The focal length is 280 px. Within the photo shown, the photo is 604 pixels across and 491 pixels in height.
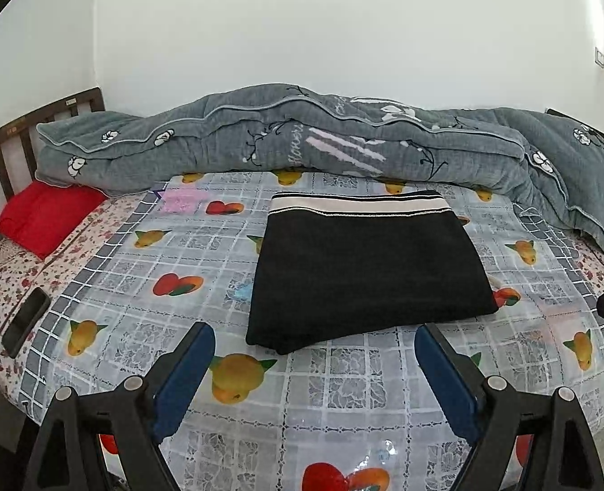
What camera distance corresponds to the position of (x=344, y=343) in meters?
0.297

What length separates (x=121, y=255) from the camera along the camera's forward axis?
0.436 meters

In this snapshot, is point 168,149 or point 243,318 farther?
point 168,149

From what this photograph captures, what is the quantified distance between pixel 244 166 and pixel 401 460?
65.3 cm

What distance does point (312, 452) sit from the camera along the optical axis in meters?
0.204

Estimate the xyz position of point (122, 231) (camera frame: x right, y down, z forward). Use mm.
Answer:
(-387, -31, 504)

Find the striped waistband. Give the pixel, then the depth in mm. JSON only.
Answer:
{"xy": [360, 204], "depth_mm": 465}

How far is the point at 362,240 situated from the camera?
409mm

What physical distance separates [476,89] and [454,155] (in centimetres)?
41.6

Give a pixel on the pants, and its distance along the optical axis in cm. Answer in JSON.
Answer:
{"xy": [364, 271], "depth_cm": 36.3}

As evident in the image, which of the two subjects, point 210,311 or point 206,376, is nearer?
point 206,376

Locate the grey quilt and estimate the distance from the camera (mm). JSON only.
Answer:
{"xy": [319, 141], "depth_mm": 573}

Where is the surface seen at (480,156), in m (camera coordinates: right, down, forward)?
(0.416, -0.212, 0.527)

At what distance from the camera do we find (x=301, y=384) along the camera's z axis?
25.7cm

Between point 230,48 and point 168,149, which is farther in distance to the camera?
point 230,48

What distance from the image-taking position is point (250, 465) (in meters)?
0.196

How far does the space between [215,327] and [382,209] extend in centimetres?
32.0

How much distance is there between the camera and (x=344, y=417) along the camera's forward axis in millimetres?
227

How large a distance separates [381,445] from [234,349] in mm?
188

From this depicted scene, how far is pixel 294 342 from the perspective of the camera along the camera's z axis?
0.952 feet

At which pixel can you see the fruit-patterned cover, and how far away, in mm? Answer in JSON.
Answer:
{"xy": [342, 393], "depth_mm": 248}
